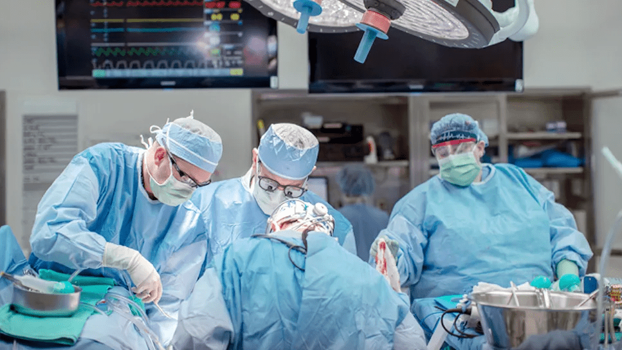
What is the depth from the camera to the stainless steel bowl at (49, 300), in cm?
161.0
